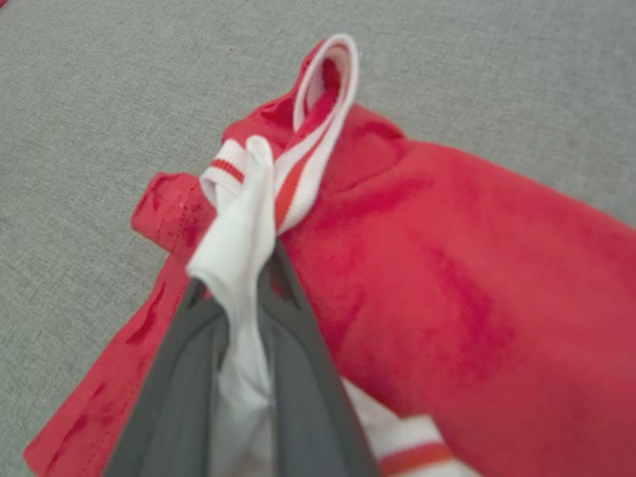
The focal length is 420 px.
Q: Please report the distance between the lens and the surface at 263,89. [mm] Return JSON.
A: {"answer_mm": 200}
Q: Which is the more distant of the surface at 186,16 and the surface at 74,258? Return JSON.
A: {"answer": "surface at 186,16"}
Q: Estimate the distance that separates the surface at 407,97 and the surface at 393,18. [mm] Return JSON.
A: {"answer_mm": 59}
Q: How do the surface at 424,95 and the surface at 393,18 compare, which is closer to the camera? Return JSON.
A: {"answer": "surface at 424,95"}
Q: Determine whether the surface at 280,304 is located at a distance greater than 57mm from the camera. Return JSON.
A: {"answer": true}
